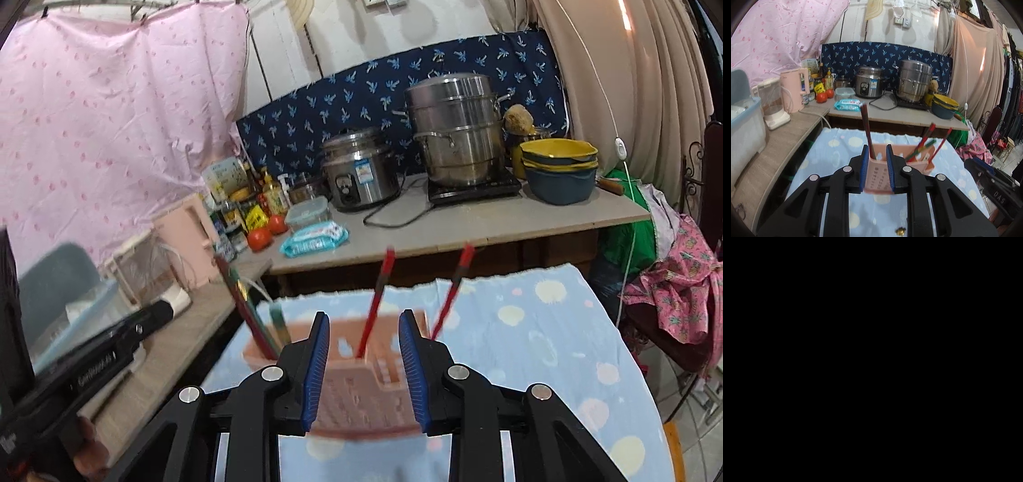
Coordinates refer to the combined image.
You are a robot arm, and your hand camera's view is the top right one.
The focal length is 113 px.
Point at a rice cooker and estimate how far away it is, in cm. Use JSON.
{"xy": [869, 81], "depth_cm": 84.7}
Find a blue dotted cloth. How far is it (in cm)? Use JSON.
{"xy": [833, 153], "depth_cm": 38.2}
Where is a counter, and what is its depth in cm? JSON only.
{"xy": [895, 116], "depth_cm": 69.2}
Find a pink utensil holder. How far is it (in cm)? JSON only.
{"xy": [878, 173], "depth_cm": 22.9}
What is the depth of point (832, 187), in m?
0.06
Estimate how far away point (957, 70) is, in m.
0.88
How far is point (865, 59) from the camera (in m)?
1.02
